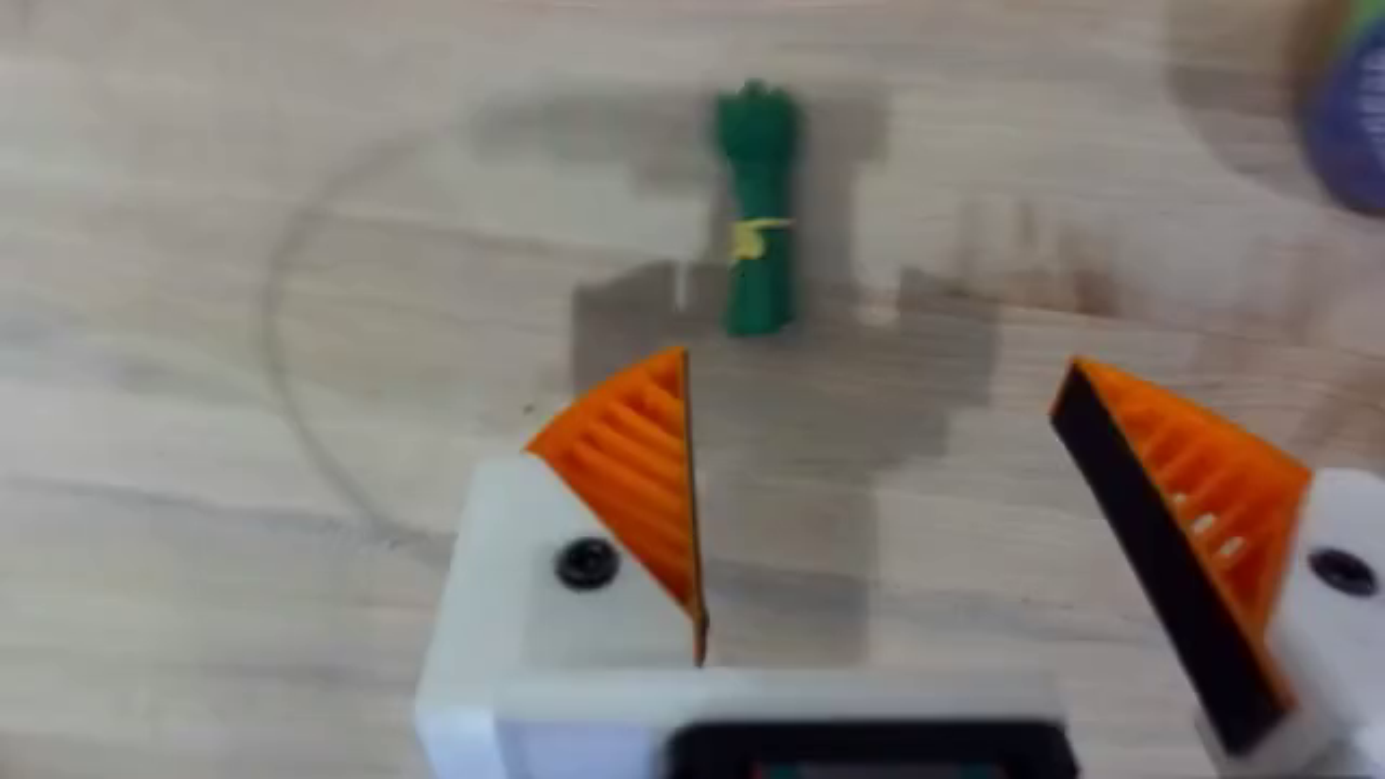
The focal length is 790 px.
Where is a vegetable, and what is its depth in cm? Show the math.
Pixel: (756, 208)
Opposite edges: (758, 81), (758, 334)
Size in the image = 334 - 81 = 253 px
Physical size ~ 10.5 cm
Depth = focal length * physical size / size in the image = 790 * 10.5 / 253 = 32.8 cm
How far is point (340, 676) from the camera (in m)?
0.358
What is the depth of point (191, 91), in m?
0.330
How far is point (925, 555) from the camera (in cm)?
36.1
